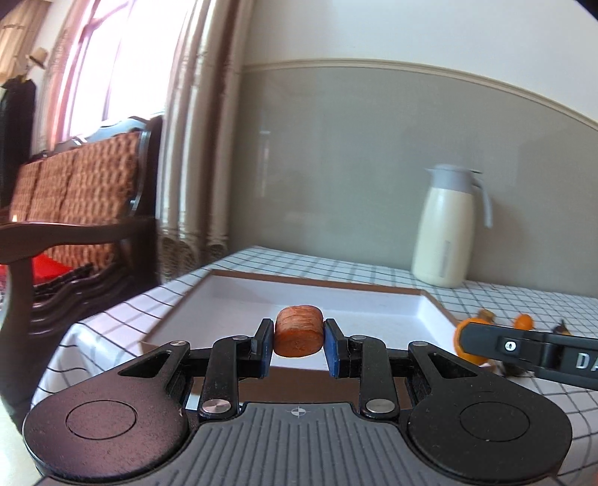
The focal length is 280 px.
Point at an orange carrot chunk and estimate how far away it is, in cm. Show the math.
Position in the image: (299, 331)
Edges: (274, 331), (322, 331)
Size in pixels = 322 - 274 = 48 px
Real size: about 2.3 cm
Depth = focal length * real size / size in pixels = 280 * 2.3 / 48 = 13.4 cm
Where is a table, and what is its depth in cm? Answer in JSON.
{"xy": [523, 295], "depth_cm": 51.3}
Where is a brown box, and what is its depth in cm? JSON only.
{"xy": [239, 299], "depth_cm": 39.8}
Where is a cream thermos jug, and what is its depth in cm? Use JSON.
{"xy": [447, 228], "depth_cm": 52.4}
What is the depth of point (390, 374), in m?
0.075
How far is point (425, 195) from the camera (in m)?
0.634
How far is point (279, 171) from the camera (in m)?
0.731
